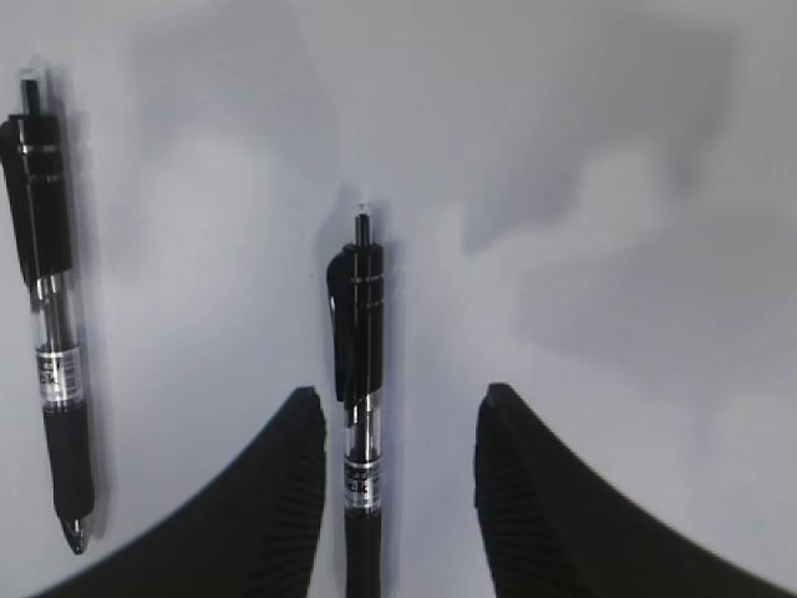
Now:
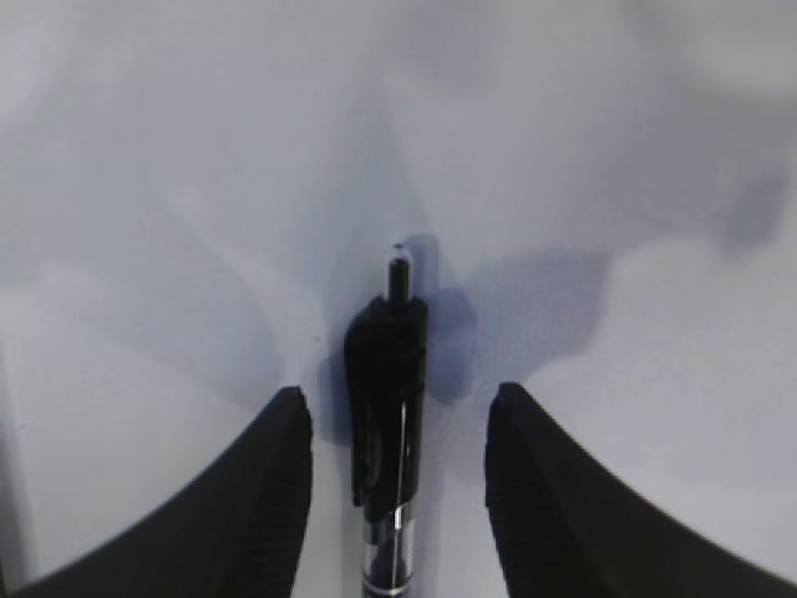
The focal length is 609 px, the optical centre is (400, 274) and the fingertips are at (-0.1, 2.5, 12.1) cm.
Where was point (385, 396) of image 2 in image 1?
[355, 310]
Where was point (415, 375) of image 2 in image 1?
[376, 296]
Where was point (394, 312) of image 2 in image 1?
[360, 250]
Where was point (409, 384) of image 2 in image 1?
[372, 302]
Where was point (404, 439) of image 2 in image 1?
[370, 342]
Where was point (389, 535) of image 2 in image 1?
[361, 417]
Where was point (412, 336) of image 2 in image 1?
[373, 268]
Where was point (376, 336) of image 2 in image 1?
[348, 266]
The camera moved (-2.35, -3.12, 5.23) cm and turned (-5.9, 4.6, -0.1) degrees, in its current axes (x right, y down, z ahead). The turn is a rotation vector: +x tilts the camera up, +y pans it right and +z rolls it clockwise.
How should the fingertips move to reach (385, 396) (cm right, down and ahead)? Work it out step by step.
In image 1: (355, 310)
Lens distortion: small
Without the rotation = (355, 310) rotated by (5.9, -4.6, 0.1) degrees = (305, 247)
Disparity in y = 247 - 396 = -149 px
Pixels from centre = 247 - 274 = -27 px
Depth = (focal length * move down - pixels from centre * move ahead) / disparity = (609 * (-3.12) - (-27) * 5.23) / (-149) = (-1900.08 - (-141.21)) / (-149) = -1758.87 / (-149) = 11.8 cm
Right of the camera = (x - centre x) * depth / focal length = (385 - 400) * 11.8 / 609 = -0.3 cm
Down from the camera = (y - centre y) * depth / focal length = (396 - 274) * 11.8 / 609 = 2.4 cm
From the fingertips = (right, down, depth) - fingertips = (-0.3, 2.4, 11.8) - (-0.1, 2.5, 12.1) = (-0.2, -0.1, -0.3) cm
Between the fingers? yes
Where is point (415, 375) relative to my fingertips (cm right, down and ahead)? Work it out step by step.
In image 1: (376, 296)
Lens distortion: small
Without the rotation = (376, 296) rotated by (5.9, -4.6, 0.1) degrees = (327, 233)
Disparity in y = 233 - 375 = -142 px
Pixels from centre = 233 - 274 = -41 px
Depth = (focal length * move down - pixels from centre * move ahead) / disparity = (609 * (-3.12) - (-41) * 5.23) / (-142) = (-1900.08 - (-214.43)) / (-142) = -1685.65 / (-142) = 11.9 cm
Right of the camera = (x - centre x) * depth / focal length = (415 - 400) * 11.9 / 609 = 0.3 cm
Down from the camera = (y - centre y) * depth / focal length = (375 - 274) * 11.9 / 609 = 2.0 cm
From the fingertips = (right, down, depth) - fingertips = (0.3, 2.0, 11.9) - (-0.1, 2.5, 12.1) = (0.4, -0.5, -0.2) cm
Between the fingers? yes
